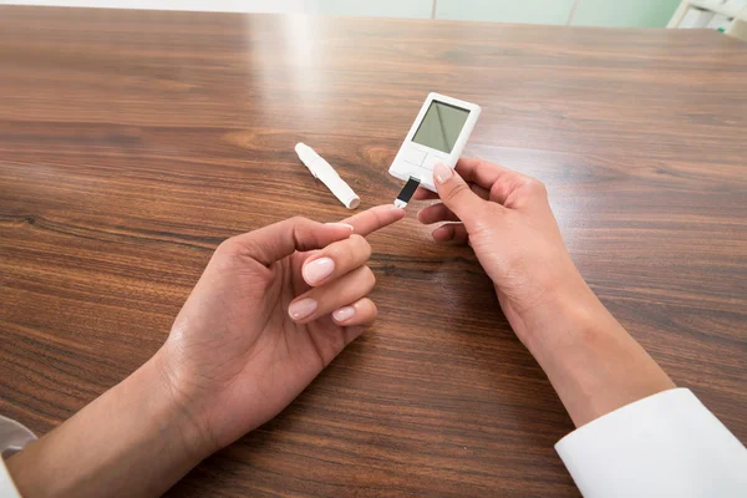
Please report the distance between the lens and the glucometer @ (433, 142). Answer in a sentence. The z-distance from the camera to the glucometer @ (433, 142) is 402 mm.
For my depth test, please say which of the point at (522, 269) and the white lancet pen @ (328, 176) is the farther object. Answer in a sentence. Depth comparison of the point at (522, 269) and the white lancet pen @ (328, 176): the farther is the white lancet pen @ (328, 176).
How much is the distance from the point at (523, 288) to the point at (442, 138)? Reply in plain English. Straight-line distance, the point at (523, 288) to the point at (442, 138): 157 mm.
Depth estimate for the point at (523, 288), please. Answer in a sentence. In this image, the depth of the point at (523, 288) is roughly 318 mm.
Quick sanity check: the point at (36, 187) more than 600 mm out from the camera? Nope
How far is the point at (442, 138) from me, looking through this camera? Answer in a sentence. The point at (442, 138) sits 400 mm from the camera.
